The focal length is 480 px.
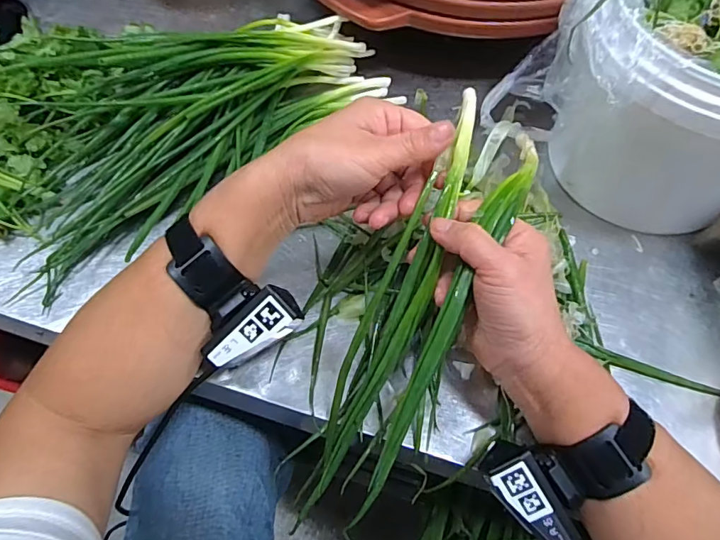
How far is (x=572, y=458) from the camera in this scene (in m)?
0.296

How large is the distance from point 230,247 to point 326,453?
0.543 feet

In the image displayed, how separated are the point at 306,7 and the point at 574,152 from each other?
0.364 metres

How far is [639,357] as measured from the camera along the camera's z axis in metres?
0.390

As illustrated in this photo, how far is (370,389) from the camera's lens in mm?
332

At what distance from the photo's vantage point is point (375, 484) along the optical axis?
0.319 m

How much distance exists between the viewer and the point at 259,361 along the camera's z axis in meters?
0.363

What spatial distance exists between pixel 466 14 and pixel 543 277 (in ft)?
0.973

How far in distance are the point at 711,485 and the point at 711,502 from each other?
0.037 ft

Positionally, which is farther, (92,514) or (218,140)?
(218,140)

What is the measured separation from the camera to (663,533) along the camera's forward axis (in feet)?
0.905

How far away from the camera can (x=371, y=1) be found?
480 mm

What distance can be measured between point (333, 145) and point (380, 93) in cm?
23.6

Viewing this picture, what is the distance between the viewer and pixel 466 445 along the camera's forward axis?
13.71 inches

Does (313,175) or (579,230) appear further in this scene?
(579,230)

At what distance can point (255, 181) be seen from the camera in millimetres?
305

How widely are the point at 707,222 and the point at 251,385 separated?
0.412 metres

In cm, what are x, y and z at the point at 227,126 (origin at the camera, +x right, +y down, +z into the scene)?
(-12.3, -13.2, 44.4)

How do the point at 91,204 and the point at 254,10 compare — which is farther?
the point at 254,10

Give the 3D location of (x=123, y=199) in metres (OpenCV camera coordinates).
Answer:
(-0.204, -0.060, 0.404)

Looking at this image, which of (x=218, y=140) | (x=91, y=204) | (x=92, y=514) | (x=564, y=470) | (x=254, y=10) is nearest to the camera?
(x=92, y=514)

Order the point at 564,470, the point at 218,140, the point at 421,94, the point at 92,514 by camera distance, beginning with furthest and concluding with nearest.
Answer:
1. the point at 421,94
2. the point at 218,140
3. the point at 564,470
4. the point at 92,514

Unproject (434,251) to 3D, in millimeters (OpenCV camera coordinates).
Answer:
(49, -12, 320)
